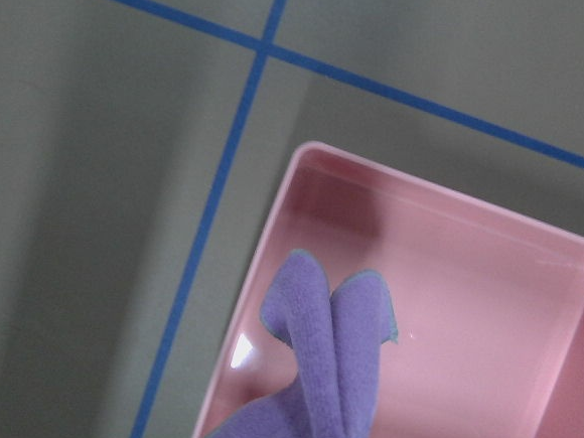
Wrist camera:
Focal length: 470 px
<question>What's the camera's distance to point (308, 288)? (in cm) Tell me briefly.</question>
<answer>Maybe 23.4 centimeters.</answer>
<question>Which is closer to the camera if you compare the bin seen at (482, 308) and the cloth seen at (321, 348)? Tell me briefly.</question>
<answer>The cloth is nearer.</answer>
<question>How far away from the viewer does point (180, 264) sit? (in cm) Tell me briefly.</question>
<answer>Maybe 39.6 centimeters.</answer>
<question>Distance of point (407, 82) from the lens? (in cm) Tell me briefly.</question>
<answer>About 39.7 centimeters.</answer>
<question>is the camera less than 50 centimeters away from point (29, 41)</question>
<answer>yep</answer>
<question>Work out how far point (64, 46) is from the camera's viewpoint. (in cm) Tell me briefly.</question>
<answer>It's 37.1 centimeters away.</answer>
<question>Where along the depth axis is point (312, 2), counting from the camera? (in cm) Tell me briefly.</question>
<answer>Around 38.4 centimeters.</answer>
